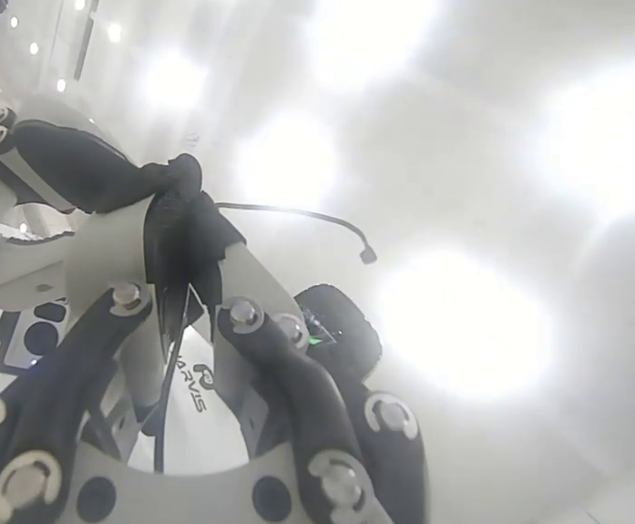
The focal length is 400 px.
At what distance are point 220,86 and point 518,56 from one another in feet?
8.507

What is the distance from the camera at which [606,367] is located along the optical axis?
379.3cm

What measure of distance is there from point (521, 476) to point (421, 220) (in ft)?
7.106

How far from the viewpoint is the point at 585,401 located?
3.888 metres

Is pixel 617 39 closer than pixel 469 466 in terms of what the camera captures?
Yes

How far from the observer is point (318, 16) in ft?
12.396

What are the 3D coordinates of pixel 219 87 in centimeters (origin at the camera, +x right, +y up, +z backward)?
(-106.7, 192.5, -416.3)

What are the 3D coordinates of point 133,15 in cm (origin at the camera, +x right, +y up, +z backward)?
(-224.8, 309.4, -433.2)

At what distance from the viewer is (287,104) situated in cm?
399.2

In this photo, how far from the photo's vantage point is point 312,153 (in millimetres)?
4027

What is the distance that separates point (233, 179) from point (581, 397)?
3.321 metres

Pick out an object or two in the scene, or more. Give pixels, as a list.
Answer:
- zip tie (312, 217)

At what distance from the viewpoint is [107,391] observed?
3.09 inches

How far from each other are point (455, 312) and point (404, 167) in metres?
1.290

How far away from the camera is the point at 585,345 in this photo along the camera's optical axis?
149.47 inches

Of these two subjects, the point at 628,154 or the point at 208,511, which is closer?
the point at 208,511

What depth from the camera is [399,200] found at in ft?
12.879

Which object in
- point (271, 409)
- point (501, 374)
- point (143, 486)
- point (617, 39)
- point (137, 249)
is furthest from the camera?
point (501, 374)
